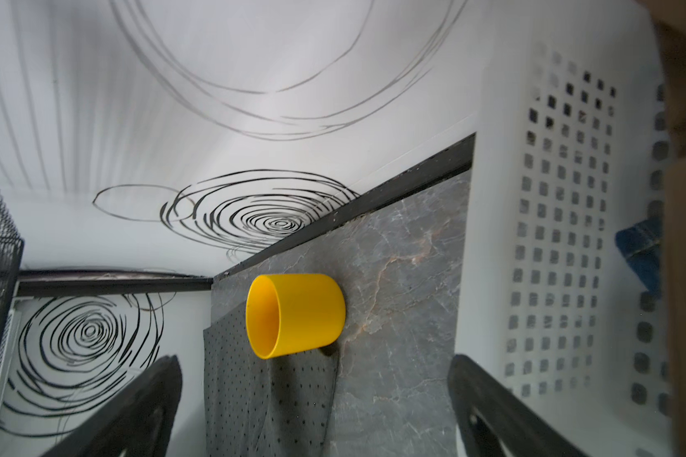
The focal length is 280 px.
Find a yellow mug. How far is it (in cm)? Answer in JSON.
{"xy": [294, 312], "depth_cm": 29.1}
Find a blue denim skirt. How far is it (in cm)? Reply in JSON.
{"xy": [640, 248], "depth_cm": 15.4}
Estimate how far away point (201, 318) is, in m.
0.761
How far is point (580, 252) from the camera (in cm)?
15.2
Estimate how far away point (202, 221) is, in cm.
42.9
